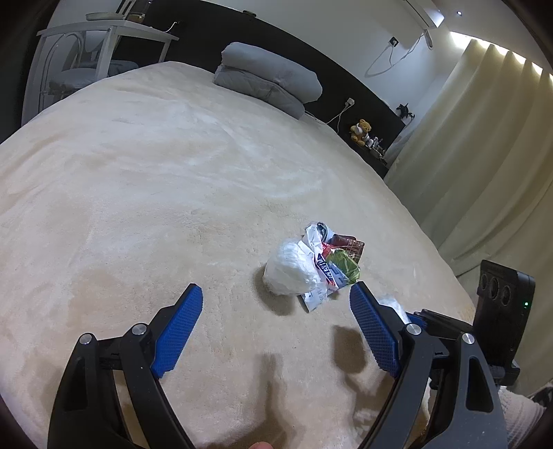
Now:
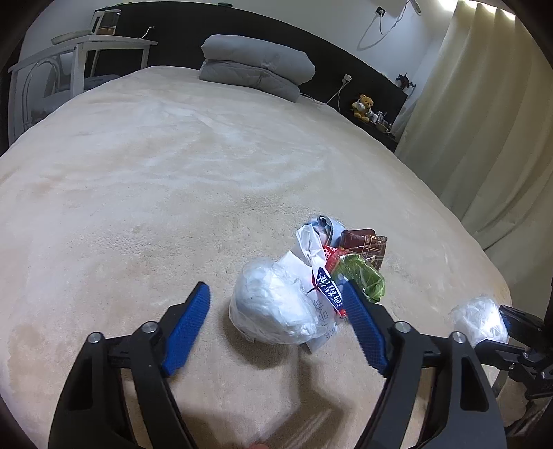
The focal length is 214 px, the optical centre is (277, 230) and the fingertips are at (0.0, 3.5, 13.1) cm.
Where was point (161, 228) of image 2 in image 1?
[213, 214]
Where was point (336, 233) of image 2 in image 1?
[329, 236]
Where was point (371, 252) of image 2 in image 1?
[352, 251]
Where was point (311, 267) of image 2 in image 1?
[314, 252]
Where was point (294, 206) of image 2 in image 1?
[299, 213]
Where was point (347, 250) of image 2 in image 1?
[336, 247]
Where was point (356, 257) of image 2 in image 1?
[342, 251]
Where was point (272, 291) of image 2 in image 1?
[299, 255]
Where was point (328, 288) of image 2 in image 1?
[324, 266]
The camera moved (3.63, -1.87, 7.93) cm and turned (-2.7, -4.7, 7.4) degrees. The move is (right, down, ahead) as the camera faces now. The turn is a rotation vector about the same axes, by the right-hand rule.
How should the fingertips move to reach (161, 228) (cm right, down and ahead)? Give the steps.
Same point in image 1: (213, 214)
Lens distortion: too large to triangulate
Estimated depth: about 15.6 cm
Right of the camera: about -9.5 cm
Down from the camera: about -0.2 cm
Offset = (right, down, depth) - fingertips = (-9.5, -0.2, 15.6) - (0.0, 3.5, 13.1) = (-9.5, -3.7, 2.5) cm
Between the fingers? no
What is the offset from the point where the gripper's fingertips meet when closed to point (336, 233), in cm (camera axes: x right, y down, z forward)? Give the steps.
Same point in image 1: (329, 236)
Lens distortion: too large to triangulate
Estimated depth: about 18.7 cm
Right of the camera = (x - centre x) * depth / focal length = (336 - 277) * 18.7 / 214 = 5.2 cm
Down from the camera = (y - centre y) * depth / focal length = (233 - 230) * 18.7 / 214 = 0.3 cm
Offset = (right, down, depth) - fingertips = (5.2, 0.3, 18.7) - (0.0, 3.5, 13.1) = (5.2, -3.2, 5.6) cm
Between the fingers? no
